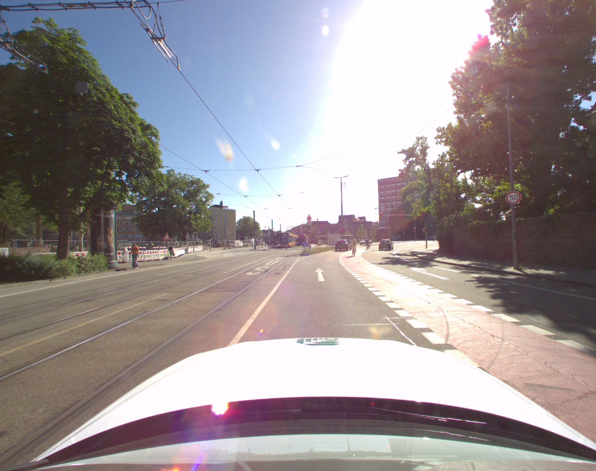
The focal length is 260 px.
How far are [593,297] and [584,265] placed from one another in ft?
21.4

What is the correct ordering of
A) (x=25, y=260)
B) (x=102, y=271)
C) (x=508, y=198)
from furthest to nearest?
1. (x=102, y=271)
2. (x=25, y=260)
3. (x=508, y=198)

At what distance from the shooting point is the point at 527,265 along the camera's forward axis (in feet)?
40.8

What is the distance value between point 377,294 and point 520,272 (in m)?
7.80

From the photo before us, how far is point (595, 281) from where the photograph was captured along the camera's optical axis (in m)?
7.66

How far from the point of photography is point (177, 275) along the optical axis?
12831mm

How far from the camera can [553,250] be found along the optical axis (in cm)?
1187

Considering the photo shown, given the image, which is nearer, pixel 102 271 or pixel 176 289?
pixel 176 289

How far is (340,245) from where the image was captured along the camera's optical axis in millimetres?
34668

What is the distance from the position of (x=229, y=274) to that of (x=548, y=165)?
64.9 feet

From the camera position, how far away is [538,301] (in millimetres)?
5810

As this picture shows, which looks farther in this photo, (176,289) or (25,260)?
(25,260)

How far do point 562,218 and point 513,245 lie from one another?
3.27 metres

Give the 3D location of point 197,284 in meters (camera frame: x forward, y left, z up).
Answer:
(9.62, 3.61, -1.76)

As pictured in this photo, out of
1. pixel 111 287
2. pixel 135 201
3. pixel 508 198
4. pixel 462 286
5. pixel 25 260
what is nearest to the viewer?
pixel 462 286

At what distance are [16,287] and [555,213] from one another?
24.5 meters

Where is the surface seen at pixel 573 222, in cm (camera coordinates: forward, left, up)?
(1087, -1237, 57)

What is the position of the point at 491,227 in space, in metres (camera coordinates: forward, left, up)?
(16.05, -12.60, 0.47)

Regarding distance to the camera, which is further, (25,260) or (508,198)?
(25,260)

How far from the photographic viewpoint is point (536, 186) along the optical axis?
1568cm

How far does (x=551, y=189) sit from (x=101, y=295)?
20.8m

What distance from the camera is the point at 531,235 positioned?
42.9ft

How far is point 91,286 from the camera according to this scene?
1036 cm
